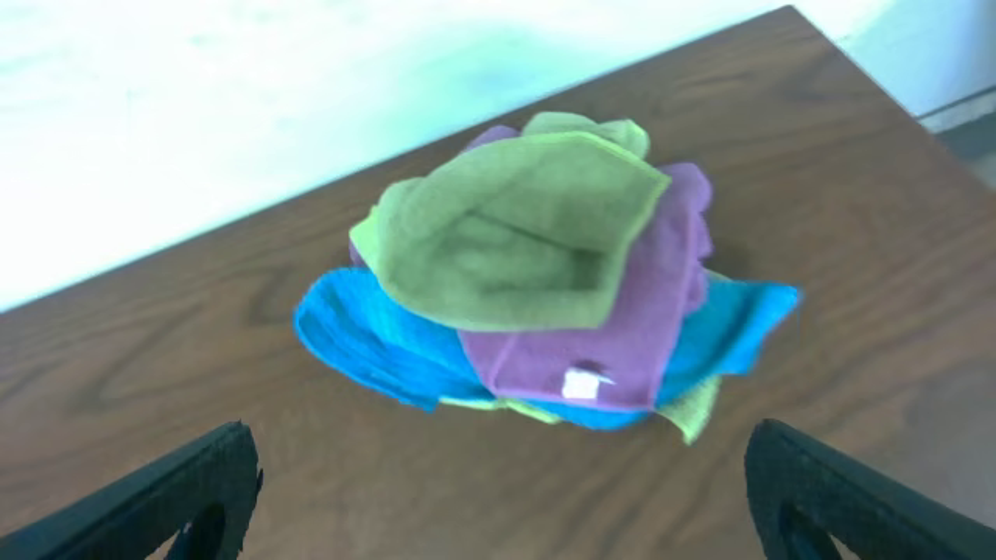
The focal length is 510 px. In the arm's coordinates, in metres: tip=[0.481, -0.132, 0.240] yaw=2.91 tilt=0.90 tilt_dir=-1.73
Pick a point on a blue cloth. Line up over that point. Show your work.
Blue cloth: at (396, 350)
Going straight down, the gripper lands at: (531, 511)
Gap right in the image: about -0.085 m
Gap up in the image: about 0.095 m
Image right, in the arm's axes = (cos(yaw), sin(yaw)) = (cos(2.91), sin(2.91)) = (-0.973, 0.230)
Image up, in the arm's axes = (-sin(yaw), cos(yaw)) = (-0.230, -0.973)
Move = gap right * image right + gap up * image up = -0.085 * (-0.973, 0.230) + 0.095 * (-0.230, -0.973) = (0.061, -0.112) m
New position = tip + move = (0.481, -0.132) + (0.061, -0.112) = (0.542, -0.244) m
Length of the move = sqrt(0.061^2 + (-0.112)^2) = 0.128 m
Lined up before the move (within 0.02 m)? 0.128 >= 0.02, so no
